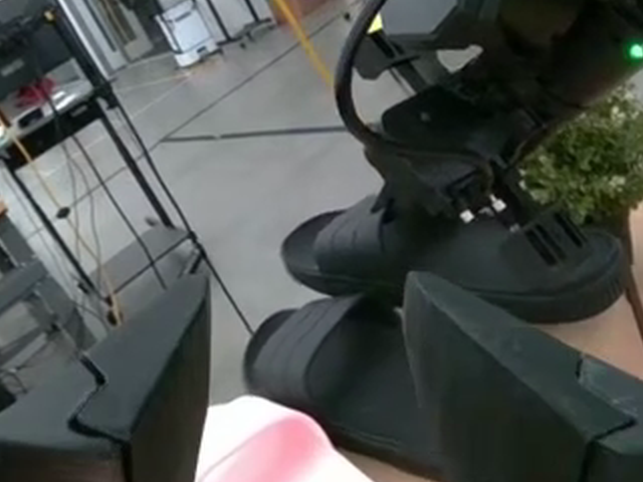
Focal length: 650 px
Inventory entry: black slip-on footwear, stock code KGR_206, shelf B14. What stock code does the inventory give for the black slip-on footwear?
The stock code is KGR_206.
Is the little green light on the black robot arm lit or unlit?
The green light is lit.
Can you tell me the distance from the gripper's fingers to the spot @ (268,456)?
About 302 millimeters
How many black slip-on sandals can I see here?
There are two black slip-on sandals.
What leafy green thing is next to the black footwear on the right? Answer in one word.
Plant
